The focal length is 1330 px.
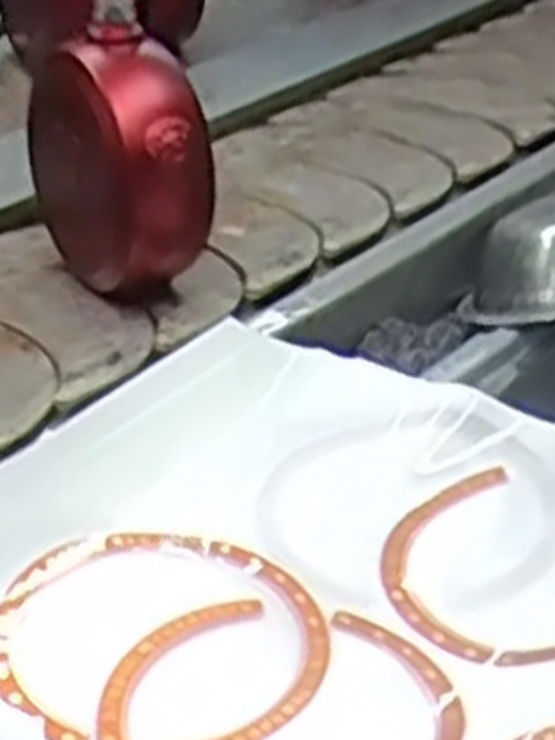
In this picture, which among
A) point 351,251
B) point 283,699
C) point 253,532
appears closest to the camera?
point 283,699

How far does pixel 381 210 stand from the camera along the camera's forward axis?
921mm

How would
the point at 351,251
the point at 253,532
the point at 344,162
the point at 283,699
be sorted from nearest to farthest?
the point at 283,699, the point at 253,532, the point at 351,251, the point at 344,162

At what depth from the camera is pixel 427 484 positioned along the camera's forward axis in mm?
651

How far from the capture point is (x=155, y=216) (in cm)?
75.2

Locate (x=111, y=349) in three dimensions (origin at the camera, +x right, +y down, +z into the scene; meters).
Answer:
(-0.092, -0.011, 0.733)

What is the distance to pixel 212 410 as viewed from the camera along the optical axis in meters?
0.67

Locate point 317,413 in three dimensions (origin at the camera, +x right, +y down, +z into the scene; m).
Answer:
(0.020, 0.023, 0.688)

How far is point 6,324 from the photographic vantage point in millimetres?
765

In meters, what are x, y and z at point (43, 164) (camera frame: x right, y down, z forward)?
(-0.139, -0.121, 0.797)

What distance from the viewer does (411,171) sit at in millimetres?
995

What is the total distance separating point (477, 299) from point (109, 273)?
0.23 m

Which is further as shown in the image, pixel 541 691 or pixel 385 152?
pixel 385 152

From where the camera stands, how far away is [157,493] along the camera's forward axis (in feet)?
2.04

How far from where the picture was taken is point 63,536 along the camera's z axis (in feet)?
1.98

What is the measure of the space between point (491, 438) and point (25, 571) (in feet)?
0.77

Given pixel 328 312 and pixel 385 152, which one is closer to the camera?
pixel 328 312

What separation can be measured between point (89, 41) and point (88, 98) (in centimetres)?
3.8

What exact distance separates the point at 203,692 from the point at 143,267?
325 mm

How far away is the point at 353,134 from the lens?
1066 millimetres

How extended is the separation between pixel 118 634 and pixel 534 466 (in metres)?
0.22

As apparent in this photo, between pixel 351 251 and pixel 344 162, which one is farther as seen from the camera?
pixel 344 162

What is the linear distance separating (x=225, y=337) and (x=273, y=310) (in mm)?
51
